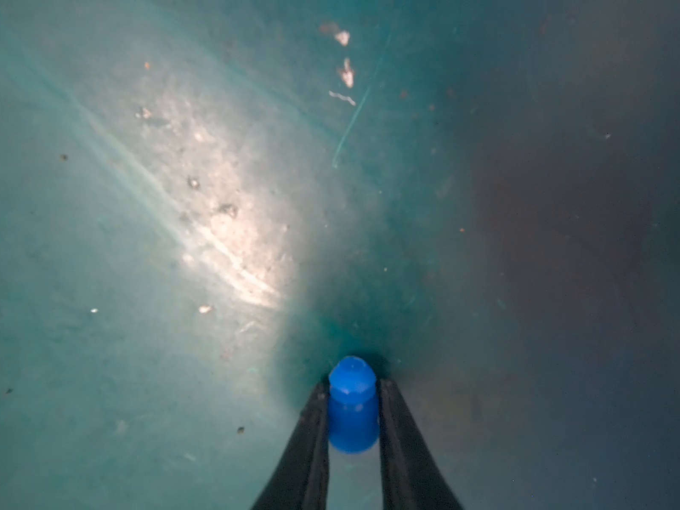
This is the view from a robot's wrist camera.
Can you tell how far point <452, 188> is from the camera?
I'd say 0.081 meters.

If you stretched a string from point <452, 188> straight to point <110, 468>, how long would it be?
About 0.149 meters.

Tell me the distance from the viewpoint to point <86, 410>.
Somewhere near 0.104 meters.

